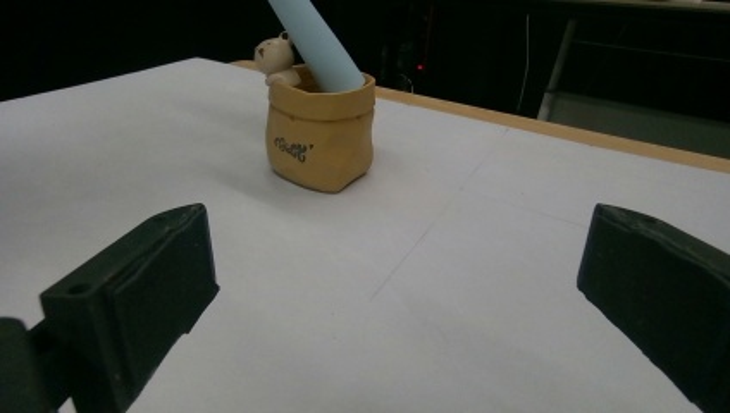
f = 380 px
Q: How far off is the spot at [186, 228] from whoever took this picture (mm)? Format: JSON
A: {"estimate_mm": 75}
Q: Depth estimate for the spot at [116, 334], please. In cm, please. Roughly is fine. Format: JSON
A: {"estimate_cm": 6}
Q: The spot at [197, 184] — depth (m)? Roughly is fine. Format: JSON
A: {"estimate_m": 0.29}
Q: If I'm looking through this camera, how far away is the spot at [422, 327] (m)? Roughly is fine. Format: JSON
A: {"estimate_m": 0.18}
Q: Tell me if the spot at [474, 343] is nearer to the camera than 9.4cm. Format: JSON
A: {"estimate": false}
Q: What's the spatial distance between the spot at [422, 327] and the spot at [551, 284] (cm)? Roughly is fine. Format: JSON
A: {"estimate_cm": 8}
